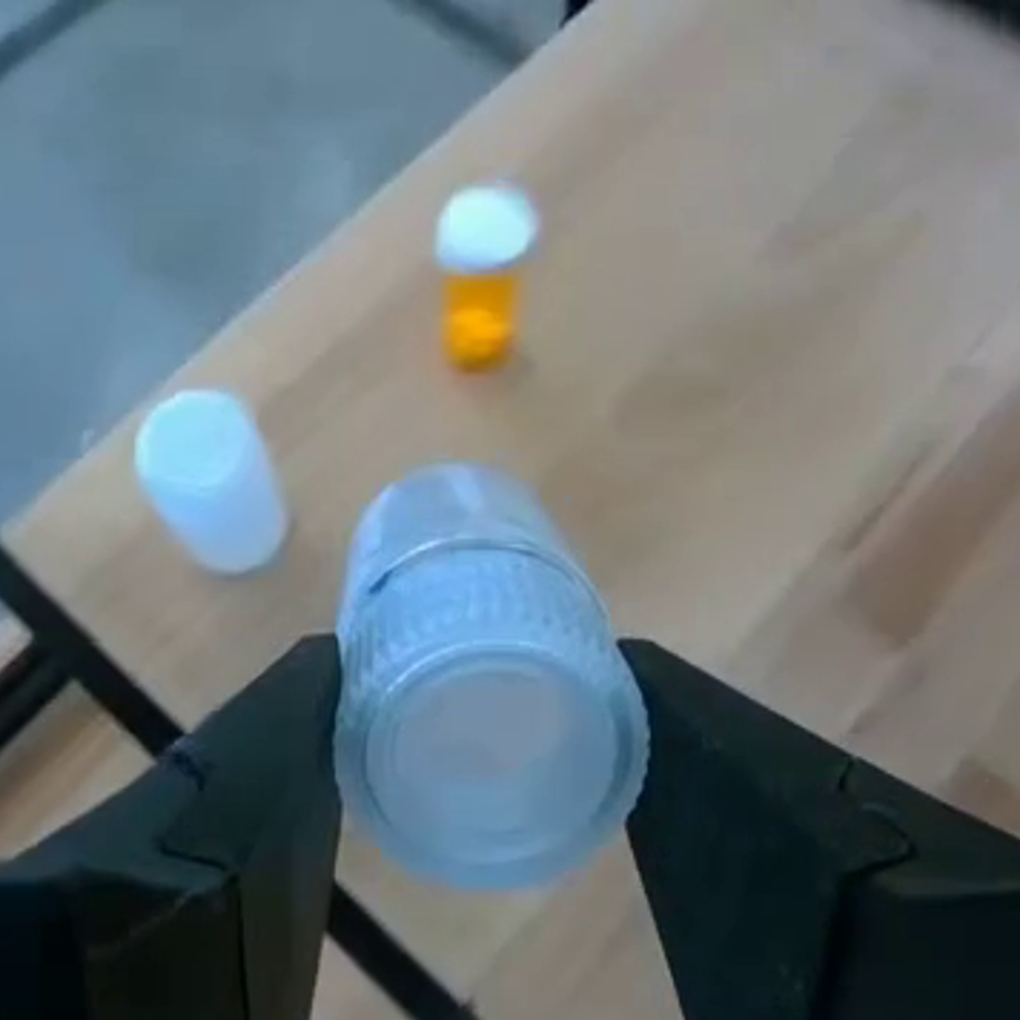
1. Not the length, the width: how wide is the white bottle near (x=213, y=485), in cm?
The white bottle near (x=213, y=485) has a width of 3.3cm.
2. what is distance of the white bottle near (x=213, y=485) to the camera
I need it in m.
The distance from the camera to the white bottle near (x=213, y=485) is 0.233m.
